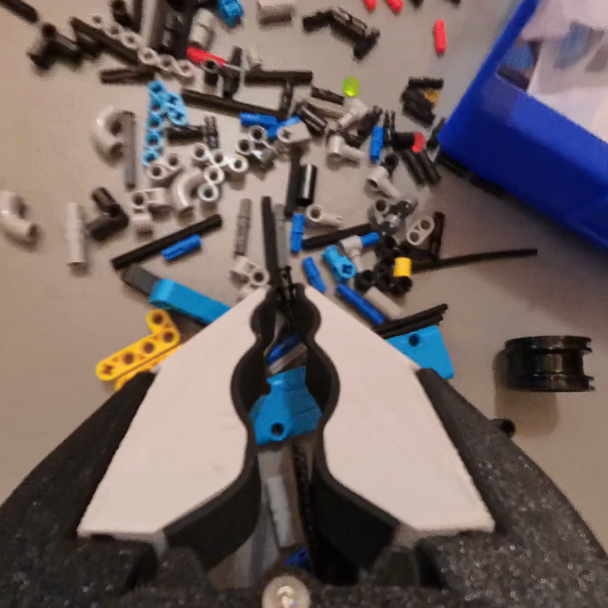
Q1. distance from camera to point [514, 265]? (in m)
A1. 0.199 metres

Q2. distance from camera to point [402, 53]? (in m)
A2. 0.214 metres

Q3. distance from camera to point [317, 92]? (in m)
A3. 0.195 metres

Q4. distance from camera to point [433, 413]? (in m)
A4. 0.083 metres

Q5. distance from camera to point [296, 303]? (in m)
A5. 0.132 metres

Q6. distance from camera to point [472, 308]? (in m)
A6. 0.190 metres

